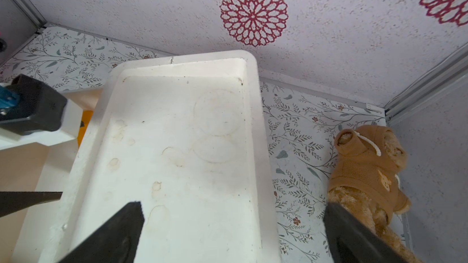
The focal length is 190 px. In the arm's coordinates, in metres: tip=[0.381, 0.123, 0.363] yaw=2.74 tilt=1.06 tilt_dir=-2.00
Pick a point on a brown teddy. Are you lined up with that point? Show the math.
Brown teddy: pixel (363, 185)
Where the gripper would land if lowered straight down: (228, 228)
Gap right in the image ≈ 0.252 m
Gap up in the image ≈ 0.074 m
Image right, in the arm's axes = (cos(yaw), sin(yaw)) = (cos(2.74), sin(2.74)) = (-0.920, 0.391)
Image up, in the arm's axes = (-sin(yaw), cos(yaw)) = (-0.391, -0.920)
Move = gap right · image right + gap up · image up = 0.252 · (-0.920, 0.391) + 0.074 · (-0.391, -0.920) = (-0.261, 0.030) m
Goal = tip + move = (0.381, 0.123) + (-0.261, 0.030) = (0.120, 0.153) m
Distance to move = √((-0.261)² + 0.030²) = 0.263 m
Lined up (within 0.02 m)? 0.263 ≥ 0.02, so no
